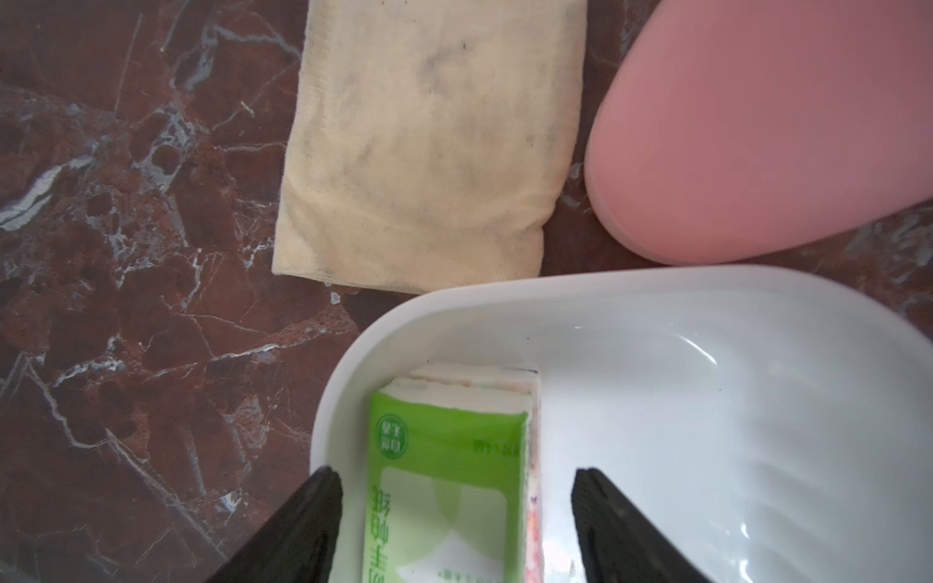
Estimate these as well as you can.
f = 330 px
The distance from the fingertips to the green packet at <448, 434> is 12mm.
